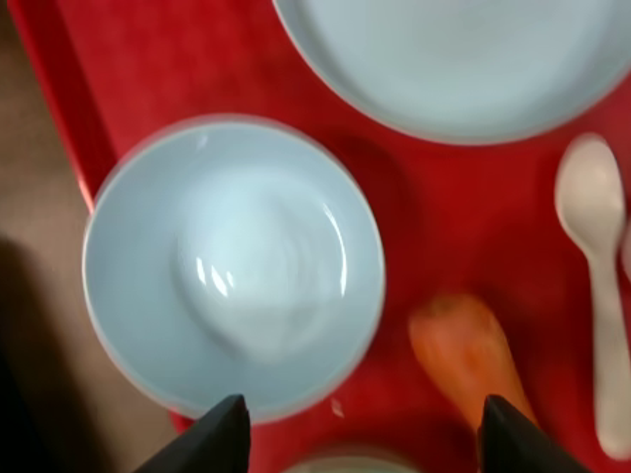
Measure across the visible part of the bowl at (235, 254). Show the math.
True size ≈ 12.0 cm
Opposite edges: (83, 268), (383, 268)
Apparent size = 383 - 83 = 300 px
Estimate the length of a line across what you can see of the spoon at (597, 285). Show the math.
True size ≈ 16.1 cm
Opposite edges: (583, 136), (615, 459)
Apparent size = √((615 - 583)² + (459 - 136)²) = 325 px
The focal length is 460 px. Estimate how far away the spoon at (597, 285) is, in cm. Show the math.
Depth = focal length × true size / apparent size = 460 × 16.1 / 325 = 22.8 cm
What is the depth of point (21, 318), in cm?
22.8
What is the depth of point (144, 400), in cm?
23.2
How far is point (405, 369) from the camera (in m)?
0.23
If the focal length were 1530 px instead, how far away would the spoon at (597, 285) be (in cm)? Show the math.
Depth = focal length × true size / apparent size = 1530 × 16.1 / 325 = 75.8 cm
